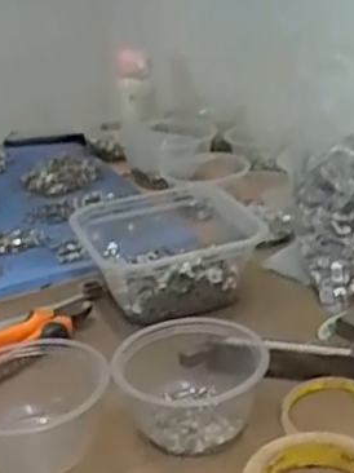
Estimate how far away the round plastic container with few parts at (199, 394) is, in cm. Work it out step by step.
Endpoints: (110, 366), (268, 366)
Real size ≈ 12.5 cm
Size in the image = 268 − 110 = 158 px
Focal length ≈ 770 px
Distance from the camera = focal length × real size ÷ size in the image = 770 × 12.5 ÷ 158 = 60.9 cm
